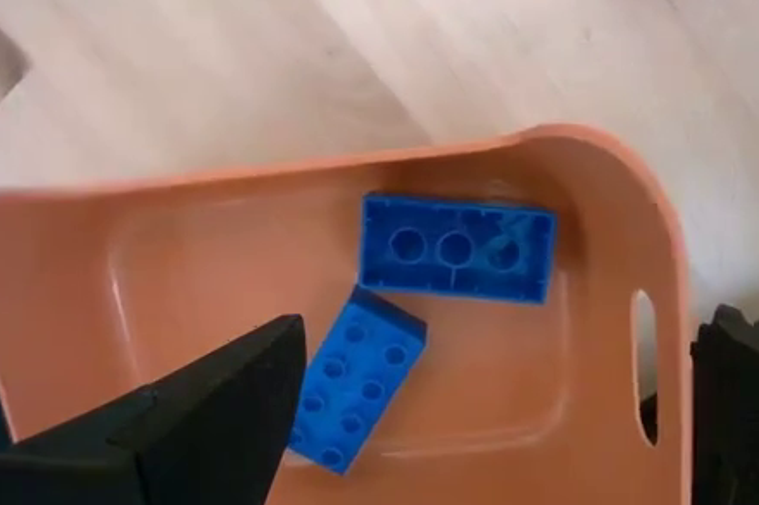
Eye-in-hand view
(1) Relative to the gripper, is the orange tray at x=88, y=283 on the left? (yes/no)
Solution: yes
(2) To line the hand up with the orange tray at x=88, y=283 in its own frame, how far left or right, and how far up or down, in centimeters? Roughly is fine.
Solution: 14 centimeters to the left and 3 centimeters down
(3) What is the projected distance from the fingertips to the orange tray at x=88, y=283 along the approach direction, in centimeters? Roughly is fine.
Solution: 9 centimeters
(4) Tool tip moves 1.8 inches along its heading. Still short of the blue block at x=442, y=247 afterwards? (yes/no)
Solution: yes
